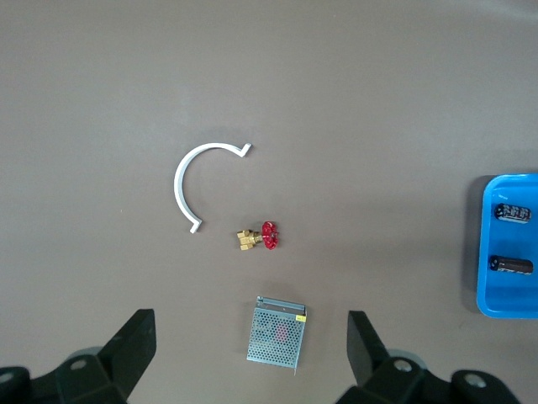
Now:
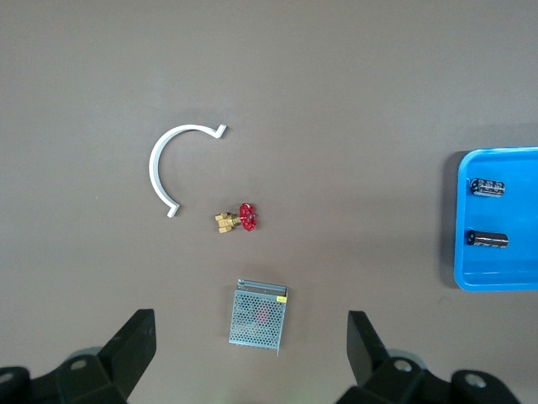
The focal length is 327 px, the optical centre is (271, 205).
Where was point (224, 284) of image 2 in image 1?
[243, 301]
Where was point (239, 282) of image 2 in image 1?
[258, 299]
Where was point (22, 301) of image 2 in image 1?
[44, 310]
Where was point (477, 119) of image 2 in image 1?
[503, 143]
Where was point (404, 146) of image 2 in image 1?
[428, 169]
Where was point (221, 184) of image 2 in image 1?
[244, 202]
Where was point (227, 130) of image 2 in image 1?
[251, 148]
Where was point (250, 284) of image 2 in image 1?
[270, 301]
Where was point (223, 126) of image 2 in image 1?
[248, 145]
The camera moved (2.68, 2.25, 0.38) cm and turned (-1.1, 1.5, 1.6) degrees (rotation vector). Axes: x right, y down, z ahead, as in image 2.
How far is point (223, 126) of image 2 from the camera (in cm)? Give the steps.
Same point in image 1: (248, 145)
Lens distortion: small
Corrected for the turn = (248, 145) rotated by (1.1, -1.5, -1.6) degrees = (238, 139)
Parallax in x = 238 - 223 = 15 px
Pixels from centre = 238 - 271 = -33 px
Depth = (focal length · move right - pixels from centre · move ahead) / parallax = (327 · 2.68 - (-33) · 0.38) / 15 = (876.36 - (-12.54)) / 15 = 888.9 / 15 = 59.3 cm
